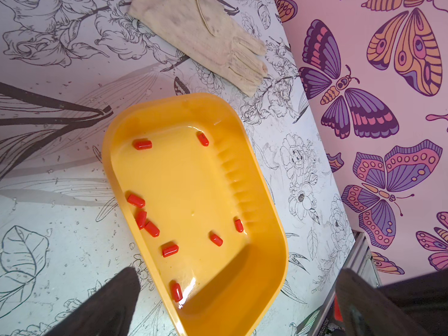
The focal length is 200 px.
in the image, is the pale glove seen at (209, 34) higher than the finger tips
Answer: Yes.
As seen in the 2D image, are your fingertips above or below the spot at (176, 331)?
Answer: Above.
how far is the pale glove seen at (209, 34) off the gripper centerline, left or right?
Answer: Left by 0.049 meters.
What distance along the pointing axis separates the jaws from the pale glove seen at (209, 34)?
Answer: About 0.341 meters.
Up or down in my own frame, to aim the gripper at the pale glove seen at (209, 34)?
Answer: Up.
